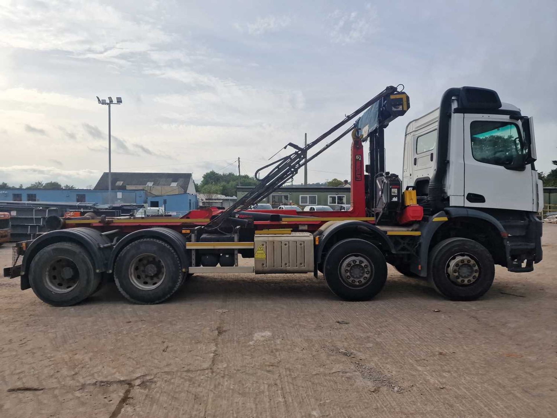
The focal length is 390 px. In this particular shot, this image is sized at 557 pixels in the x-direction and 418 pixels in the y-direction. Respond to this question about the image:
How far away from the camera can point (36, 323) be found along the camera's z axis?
218 inches

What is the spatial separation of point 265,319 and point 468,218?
386 cm

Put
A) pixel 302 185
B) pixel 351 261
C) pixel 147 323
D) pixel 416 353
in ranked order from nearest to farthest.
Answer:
pixel 416 353
pixel 147 323
pixel 351 261
pixel 302 185

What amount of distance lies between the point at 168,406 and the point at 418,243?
4875mm

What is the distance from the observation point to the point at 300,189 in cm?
2839

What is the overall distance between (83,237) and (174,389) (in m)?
3.82

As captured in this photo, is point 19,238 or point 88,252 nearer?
point 88,252

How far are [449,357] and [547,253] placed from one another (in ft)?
31.9

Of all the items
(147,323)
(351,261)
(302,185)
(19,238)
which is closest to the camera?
(147,323)

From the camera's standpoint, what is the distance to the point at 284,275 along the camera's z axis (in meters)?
9.07

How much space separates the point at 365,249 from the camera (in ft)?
21.1

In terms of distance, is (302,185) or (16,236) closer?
(16,236)

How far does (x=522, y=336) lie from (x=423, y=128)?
4.12m

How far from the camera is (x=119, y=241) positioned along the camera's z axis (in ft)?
22.1

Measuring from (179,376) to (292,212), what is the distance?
4.28 m

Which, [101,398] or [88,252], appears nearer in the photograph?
[101,398]

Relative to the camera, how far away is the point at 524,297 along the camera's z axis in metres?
6.90

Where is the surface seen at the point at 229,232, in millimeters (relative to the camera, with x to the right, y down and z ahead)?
(-910, 430, 7148)

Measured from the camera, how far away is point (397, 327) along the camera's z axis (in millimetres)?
5191

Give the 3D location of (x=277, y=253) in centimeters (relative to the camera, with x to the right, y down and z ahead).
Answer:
(-2, 76, 663)

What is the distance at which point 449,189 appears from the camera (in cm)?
661

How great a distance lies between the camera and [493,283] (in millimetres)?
8125

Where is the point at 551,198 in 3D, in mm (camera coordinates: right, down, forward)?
(25760, -1000, 36688)
